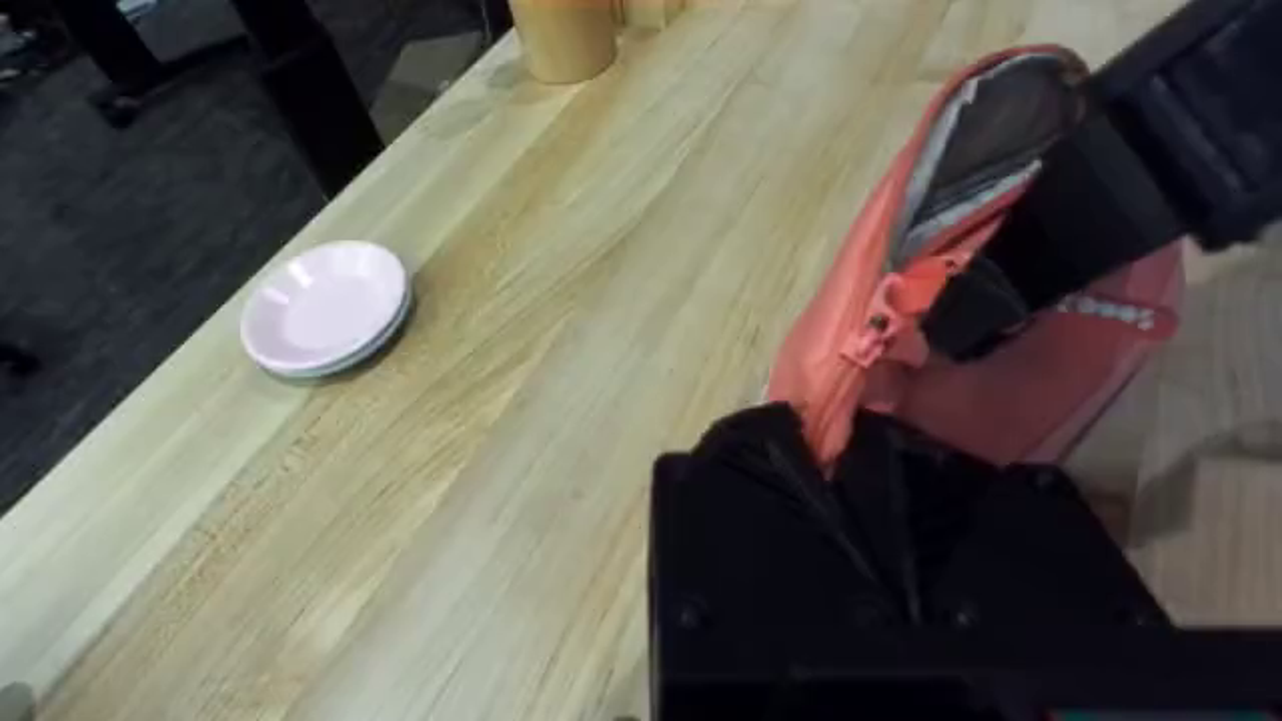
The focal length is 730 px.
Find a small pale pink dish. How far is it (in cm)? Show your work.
Position in the image: (325, 309)
Edge pixels: (245, 350), (405, 270)
Apparent size = √((405 − 245)² + (350 − 270)²) = 179 px
Real size ≈ 7.9 cm
Depth = focal length × real size / apparent size = 730 × 7.9 / 179 = 32.2 cm
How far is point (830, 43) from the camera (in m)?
0.44
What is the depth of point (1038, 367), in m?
0.21
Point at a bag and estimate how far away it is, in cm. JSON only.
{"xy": [1002, 391], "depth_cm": 21.4}
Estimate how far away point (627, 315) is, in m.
0.33
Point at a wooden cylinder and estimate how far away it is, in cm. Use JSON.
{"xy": [565, 39], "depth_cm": 43.1}
